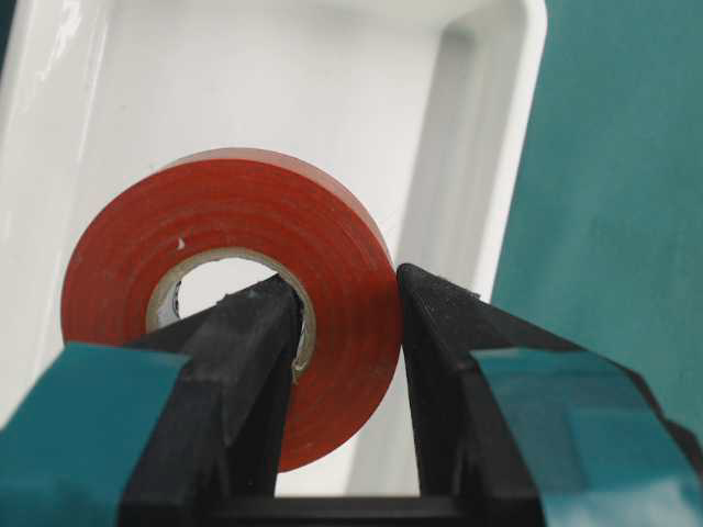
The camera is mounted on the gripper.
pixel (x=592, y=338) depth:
0.342m
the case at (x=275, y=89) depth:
0.336m
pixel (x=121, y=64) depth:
0.335m
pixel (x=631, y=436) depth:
0.074m
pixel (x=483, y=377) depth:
0.090m
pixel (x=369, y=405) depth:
0.152m
